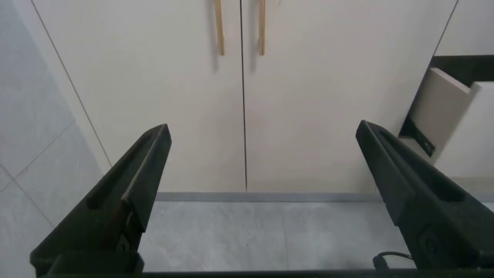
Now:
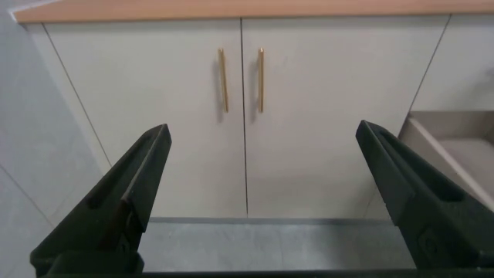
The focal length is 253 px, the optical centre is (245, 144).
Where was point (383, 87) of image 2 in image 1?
[403, 24]
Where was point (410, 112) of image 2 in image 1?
[433, 59]
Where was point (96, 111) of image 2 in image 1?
[73, 58]
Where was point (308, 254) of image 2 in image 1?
[313, 232]
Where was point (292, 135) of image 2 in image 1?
[298, 88]
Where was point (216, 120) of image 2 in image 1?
[211, 69]
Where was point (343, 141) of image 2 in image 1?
[355, 96]
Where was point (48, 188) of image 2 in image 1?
[14, 142]
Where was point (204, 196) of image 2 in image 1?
[198, 165]
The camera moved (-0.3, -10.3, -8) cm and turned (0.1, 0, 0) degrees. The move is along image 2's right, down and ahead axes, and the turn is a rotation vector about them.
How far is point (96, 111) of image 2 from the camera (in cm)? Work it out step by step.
In image 1: (73, 58)
Lens distortion: small
Without the rotation = (73, 58) rotated by (-0.1, 0, 0) degrees = (73, 58)
Shift in y = 58 − 111 = -53 px
Pixels from centre = 58 − 144 = -86 px
Depth = (focal length × move down − pixels from centre × move ahead) / shift = (253 × (-10.3) − (-86) × (-8)) / (-53) = (-2605.9 − 688) / (-53) = -3293.9 / (-53) = 62.1 cm
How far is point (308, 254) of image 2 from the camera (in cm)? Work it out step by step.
In image 1: (313, 232)
Lens distortion: small
Without the rotation = (313, 232) rotated by (-0.1, 0, 0) degrees = (313, 232)
Shift in y = 232 − 254 = -22 px
Pixels from centre = 232 − 144 = 88 px
Depth = (focal length × move down − pixels from centre × move ahead) / shift = (253 × (-10.3) − 88 × (-8)) / (-22) = (-2605.9 − (-704)) / (-22) = -1901.9 / (-22) = 86.5 cm
